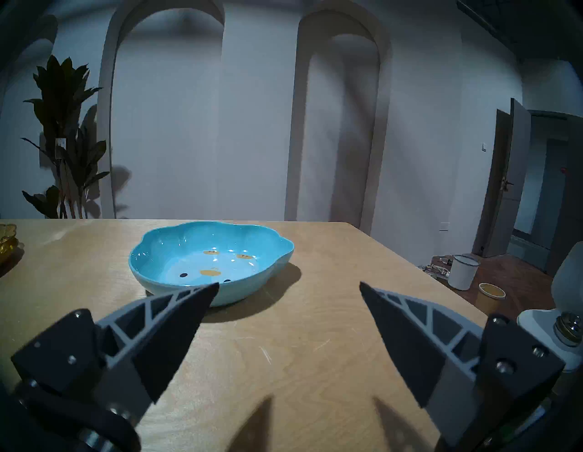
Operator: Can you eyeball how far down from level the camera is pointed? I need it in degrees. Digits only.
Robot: 17
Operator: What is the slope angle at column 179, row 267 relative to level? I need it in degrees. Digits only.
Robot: 1
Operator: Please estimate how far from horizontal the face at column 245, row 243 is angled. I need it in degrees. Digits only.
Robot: 65
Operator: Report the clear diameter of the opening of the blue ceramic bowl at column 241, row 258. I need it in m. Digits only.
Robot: 0.217
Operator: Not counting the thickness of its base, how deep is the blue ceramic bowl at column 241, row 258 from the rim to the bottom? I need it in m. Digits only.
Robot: 0.048
